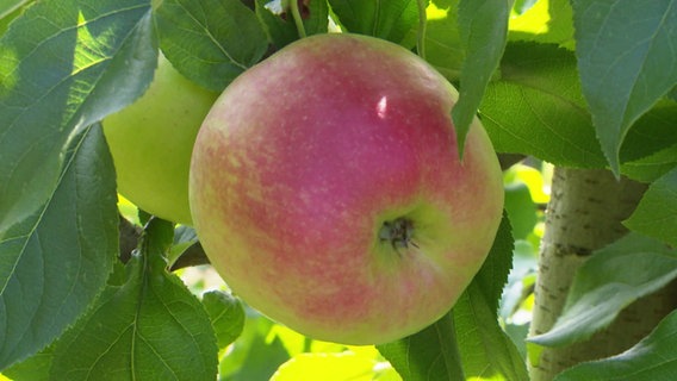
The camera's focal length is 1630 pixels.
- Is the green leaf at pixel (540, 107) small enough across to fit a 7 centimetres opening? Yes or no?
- Yes
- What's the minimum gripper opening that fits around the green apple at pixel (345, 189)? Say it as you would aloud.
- Eight centimetres
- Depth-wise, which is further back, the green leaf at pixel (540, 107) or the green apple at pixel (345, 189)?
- The green leaf
